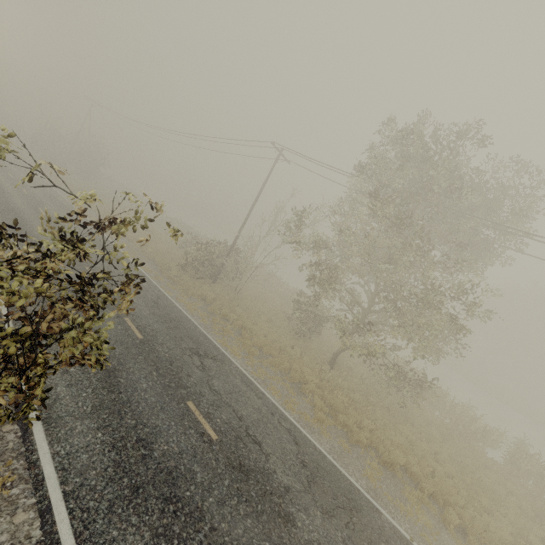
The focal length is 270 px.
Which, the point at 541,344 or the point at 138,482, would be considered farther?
the point at 541,344

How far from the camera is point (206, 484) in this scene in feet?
20.9

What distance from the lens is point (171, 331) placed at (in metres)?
12.1

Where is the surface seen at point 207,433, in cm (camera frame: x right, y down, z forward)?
(-185, 457, 776)

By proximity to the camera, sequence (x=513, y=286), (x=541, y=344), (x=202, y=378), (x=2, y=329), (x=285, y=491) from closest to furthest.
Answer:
(x=2, y=329) → (x=285, y=491) → (x=202, y=378) → (x=541, y=344) → (x=513, y=286)

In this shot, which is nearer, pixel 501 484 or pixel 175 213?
pixel 501 484

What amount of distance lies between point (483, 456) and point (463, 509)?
287 inches

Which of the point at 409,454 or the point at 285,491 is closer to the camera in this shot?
the point at 285,491

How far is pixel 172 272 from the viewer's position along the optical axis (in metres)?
19.1

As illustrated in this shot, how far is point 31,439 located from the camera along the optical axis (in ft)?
18.7

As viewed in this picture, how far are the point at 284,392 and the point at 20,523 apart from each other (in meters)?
9.16

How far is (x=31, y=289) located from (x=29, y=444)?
15.1 feet

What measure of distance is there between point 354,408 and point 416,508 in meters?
5.08

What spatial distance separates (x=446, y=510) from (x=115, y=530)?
1023 centimetres

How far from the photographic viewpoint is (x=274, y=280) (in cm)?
3281

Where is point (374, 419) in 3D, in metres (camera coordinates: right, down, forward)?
(4.97, 7.18, 13.31)

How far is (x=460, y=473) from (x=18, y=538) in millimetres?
15737

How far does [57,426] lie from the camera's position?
6145mm

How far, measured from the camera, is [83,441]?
6066 mm

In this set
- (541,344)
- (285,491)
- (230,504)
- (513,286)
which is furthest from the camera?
(513,286)

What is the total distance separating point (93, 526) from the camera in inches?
190

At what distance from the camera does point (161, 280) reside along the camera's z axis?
18.1m
